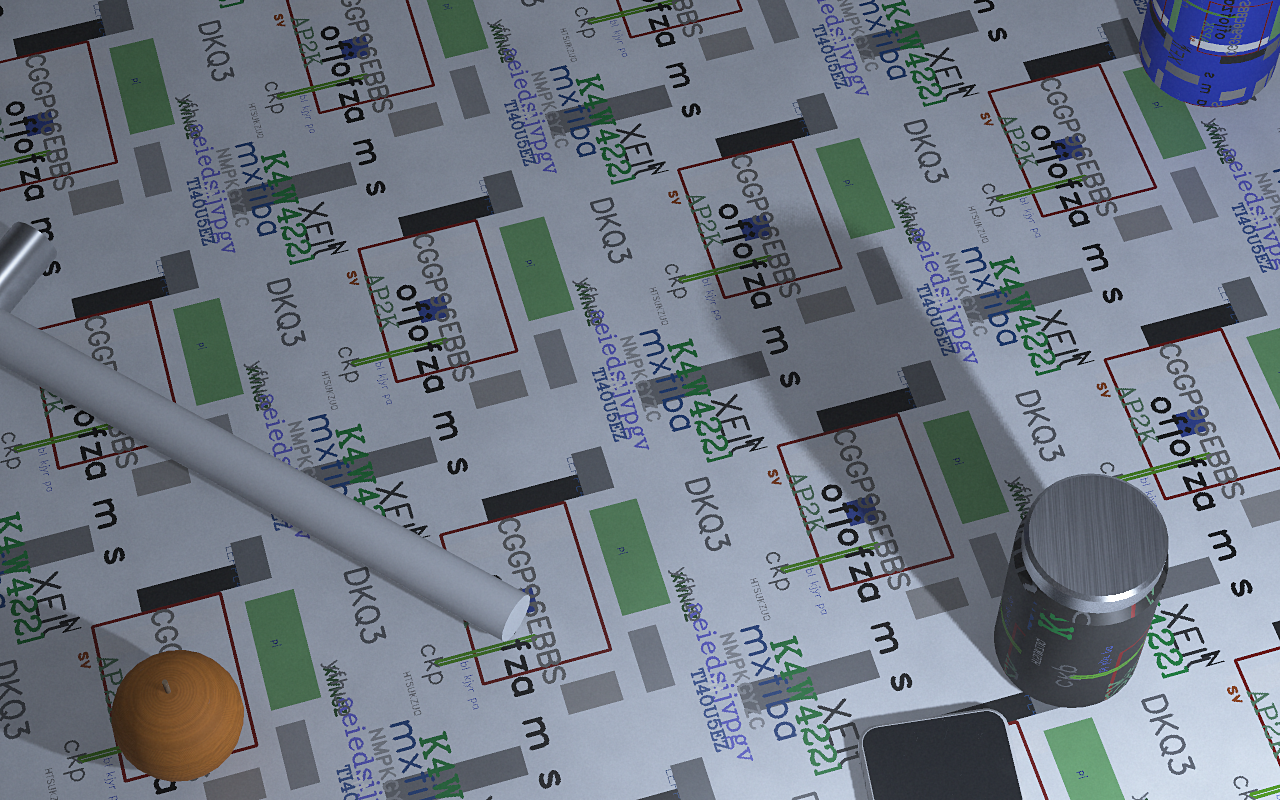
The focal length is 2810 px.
What is the distance between the camera and the jar at (1081, 590)? Answer in metres. -> 1.21
How far into the scene is the spot at pixel (670, 716), counting from the camera? Answer in metres. -> 1.31
Give me the depth of the spot at pixel (503, 8). Answer in metres. -> 1.52
Along the viewing direction, how far away is the spot at pixel (156, 734)? Answer in metres. -> 1.26
